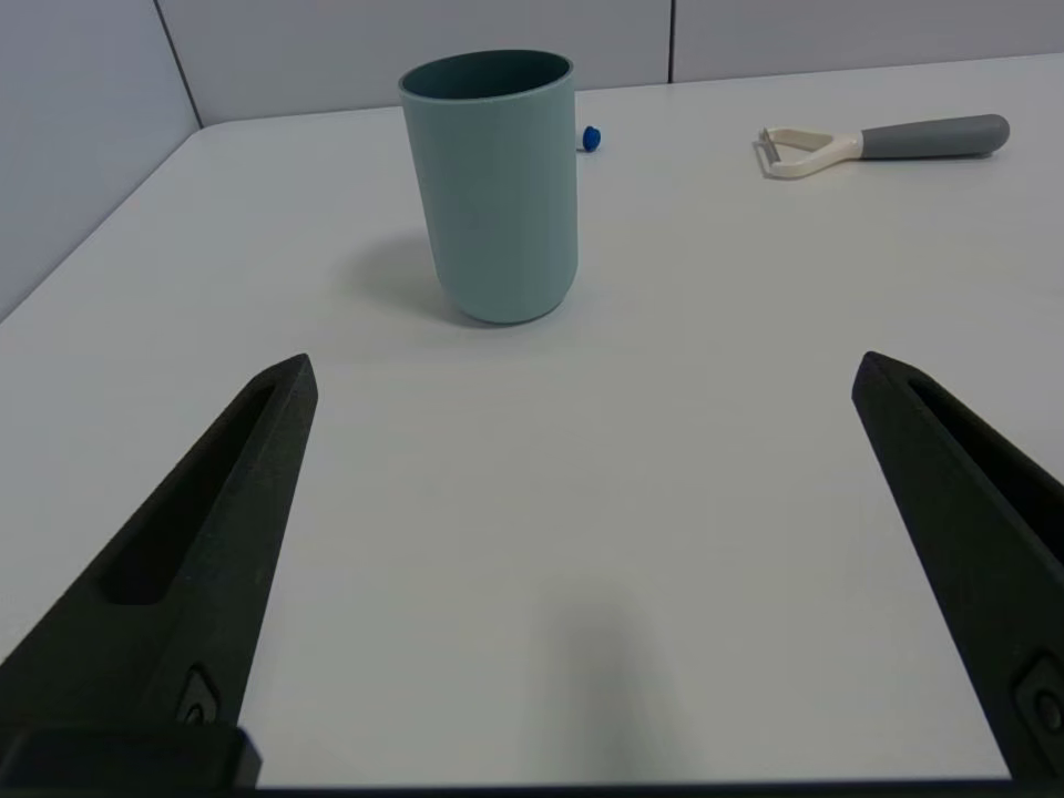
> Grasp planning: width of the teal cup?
I'd put it at 6.7 cm.
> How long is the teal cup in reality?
Somewhere around 12.2 cm.
